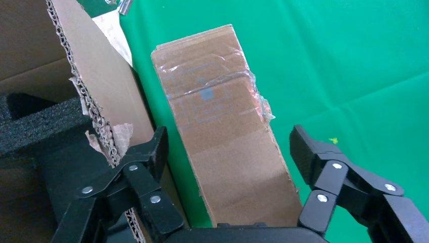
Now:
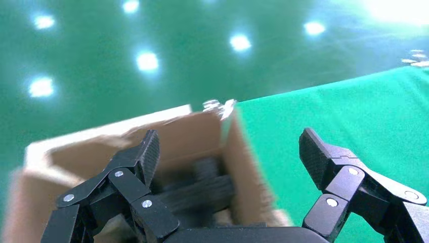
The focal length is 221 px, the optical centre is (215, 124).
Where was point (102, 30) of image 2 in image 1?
out of view
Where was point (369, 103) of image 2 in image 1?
out of view
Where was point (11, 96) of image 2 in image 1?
out of view
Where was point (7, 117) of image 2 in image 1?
out of view
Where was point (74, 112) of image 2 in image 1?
out of view
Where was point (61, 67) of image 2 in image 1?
out of view
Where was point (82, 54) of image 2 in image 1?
out of view
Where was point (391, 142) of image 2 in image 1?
[358, 22]
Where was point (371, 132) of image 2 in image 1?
[332, 10]
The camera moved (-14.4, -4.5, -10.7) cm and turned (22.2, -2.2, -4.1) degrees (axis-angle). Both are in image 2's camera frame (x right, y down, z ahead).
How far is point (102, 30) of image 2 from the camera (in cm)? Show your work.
In image 1: out of view, so can't triangulate
Depth ≈ 59.1 cm
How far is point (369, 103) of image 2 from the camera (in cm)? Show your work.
In image 1: out of view, so can't triangulate
Depth ≈ 54.8 cm
